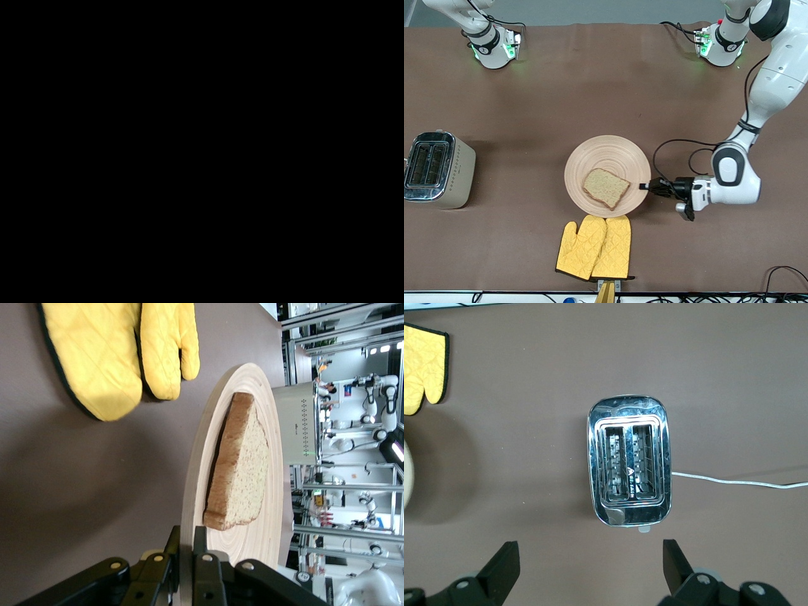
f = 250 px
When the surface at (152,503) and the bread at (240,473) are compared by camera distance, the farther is the surface at (152,503).
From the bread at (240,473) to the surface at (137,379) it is 153 millimeters.
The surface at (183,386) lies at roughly 382 millimeters from the camera.
